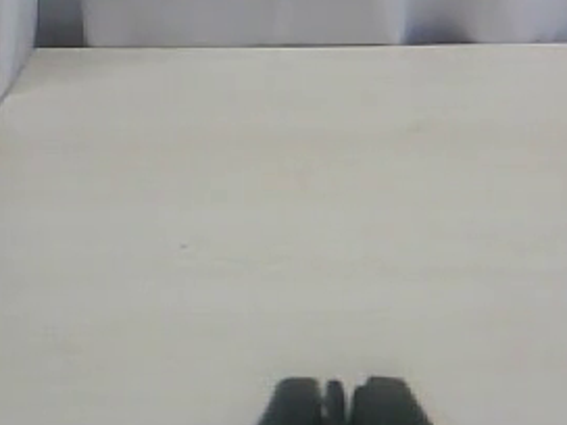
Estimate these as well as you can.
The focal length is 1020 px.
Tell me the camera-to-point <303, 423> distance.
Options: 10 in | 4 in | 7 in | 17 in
4 in
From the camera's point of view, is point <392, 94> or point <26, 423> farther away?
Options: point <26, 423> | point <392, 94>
point <392, 94>
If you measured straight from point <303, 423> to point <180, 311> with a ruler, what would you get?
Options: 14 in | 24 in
14 in
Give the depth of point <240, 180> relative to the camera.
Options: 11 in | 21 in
21 in
